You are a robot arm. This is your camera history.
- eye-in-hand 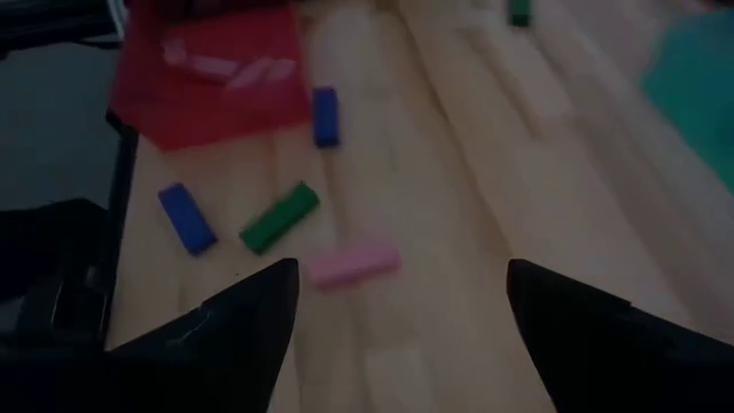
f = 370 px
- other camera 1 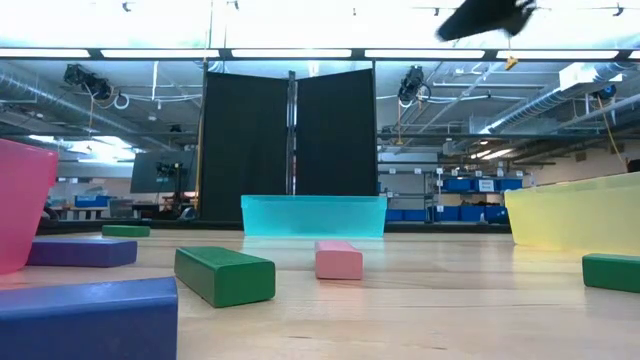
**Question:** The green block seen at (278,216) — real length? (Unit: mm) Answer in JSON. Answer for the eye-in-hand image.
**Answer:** {"value_mm": 75}

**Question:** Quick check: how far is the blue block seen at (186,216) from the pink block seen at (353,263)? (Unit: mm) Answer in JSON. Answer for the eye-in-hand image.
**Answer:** {"value_mm": 161}

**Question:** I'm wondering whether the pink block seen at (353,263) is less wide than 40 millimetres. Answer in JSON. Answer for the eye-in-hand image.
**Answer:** {"value": true}

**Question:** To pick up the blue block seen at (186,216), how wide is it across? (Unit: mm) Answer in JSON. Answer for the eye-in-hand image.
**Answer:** {"value_mm": 26}

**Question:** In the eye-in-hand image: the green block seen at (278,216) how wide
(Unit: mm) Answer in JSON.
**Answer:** {"value_mm": 27}

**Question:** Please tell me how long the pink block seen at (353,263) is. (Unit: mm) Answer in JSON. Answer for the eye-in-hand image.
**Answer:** {"value_mm": 74}

